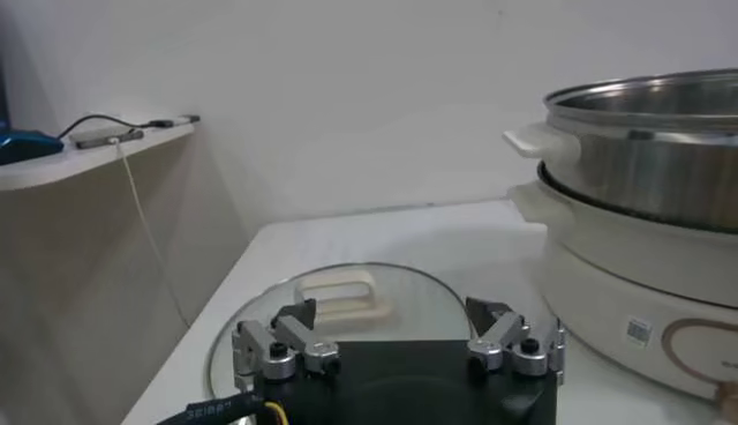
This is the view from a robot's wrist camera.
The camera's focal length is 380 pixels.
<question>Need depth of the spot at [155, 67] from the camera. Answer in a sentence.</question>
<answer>By my estimate, the spot at [155, 67] is 67.1 centimeters from the camera.</answer>
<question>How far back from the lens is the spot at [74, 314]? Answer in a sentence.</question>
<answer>The photo places the spot at [74, 314] at a depth of 86.2 centimeters.</answer>
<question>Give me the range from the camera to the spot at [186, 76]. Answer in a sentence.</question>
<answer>The camera sees the spot at [186, 76] at a depth of 67.5 centimeters.</answer>
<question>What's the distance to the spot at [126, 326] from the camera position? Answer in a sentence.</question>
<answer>The camera is separated from the spot at [126, 326] by 86.9 centimeters.</answer>
